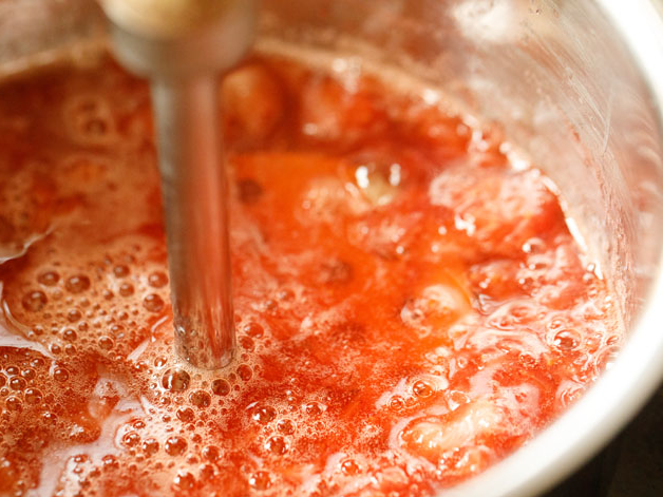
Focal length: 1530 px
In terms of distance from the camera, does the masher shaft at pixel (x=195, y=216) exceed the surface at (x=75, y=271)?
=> no
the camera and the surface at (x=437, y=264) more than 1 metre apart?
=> no
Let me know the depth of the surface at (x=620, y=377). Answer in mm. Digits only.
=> 406
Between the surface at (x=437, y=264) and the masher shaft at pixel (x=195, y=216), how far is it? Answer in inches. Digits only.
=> 5.5
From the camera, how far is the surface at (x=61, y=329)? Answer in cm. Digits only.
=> 52.9
